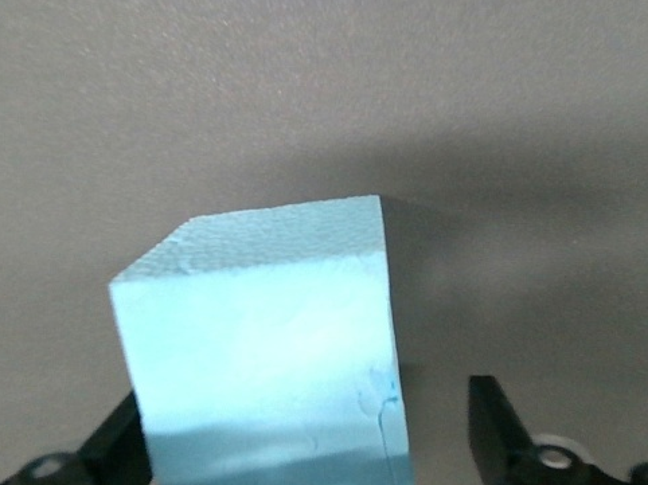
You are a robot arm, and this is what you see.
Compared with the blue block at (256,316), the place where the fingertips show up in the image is lower.
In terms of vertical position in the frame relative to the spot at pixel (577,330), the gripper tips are further down.
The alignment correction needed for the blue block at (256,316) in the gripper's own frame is 0.4 in left and 1.9 in up.
